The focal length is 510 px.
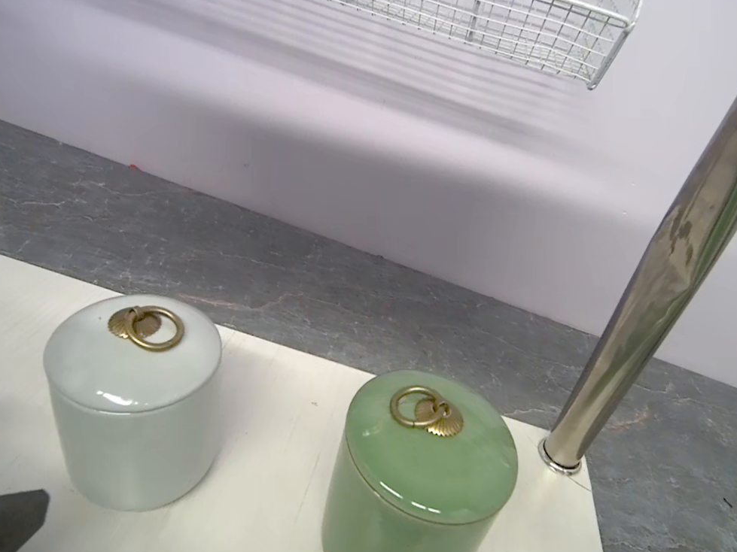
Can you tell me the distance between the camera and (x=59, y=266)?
499mm

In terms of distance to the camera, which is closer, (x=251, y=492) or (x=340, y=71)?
(x=251, y=492)

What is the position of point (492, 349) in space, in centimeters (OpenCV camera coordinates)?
(13.8, 7.6, 55.1)

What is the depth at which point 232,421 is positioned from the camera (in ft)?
1.034

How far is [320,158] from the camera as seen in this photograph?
2.039 feet

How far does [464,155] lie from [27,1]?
0.544 metres

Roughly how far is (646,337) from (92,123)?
0.685m

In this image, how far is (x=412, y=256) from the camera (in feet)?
2.118

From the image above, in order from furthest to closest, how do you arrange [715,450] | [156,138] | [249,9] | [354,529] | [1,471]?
[156,138] → [249,9] → [715,450] → [1,471] → [354,529]

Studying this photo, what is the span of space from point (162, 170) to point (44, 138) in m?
0.169

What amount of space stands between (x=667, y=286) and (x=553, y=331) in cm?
34.9

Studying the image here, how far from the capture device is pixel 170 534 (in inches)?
9.82

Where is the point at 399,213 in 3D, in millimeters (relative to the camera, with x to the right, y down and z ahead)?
(39, -69, 627)

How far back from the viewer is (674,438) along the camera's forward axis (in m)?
0.498

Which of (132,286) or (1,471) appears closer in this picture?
(1,471)

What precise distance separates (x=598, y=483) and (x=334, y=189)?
1.364 feet

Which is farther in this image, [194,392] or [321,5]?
[321,5]

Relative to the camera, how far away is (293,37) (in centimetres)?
57.4

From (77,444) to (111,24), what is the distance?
21.44 inches

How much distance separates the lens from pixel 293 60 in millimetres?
584

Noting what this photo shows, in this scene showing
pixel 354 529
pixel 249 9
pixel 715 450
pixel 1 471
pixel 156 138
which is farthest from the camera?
pixel 156 138

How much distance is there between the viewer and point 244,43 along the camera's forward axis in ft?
1.935

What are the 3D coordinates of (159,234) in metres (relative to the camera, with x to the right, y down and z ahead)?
(-0.235, -0.043, 0.583)
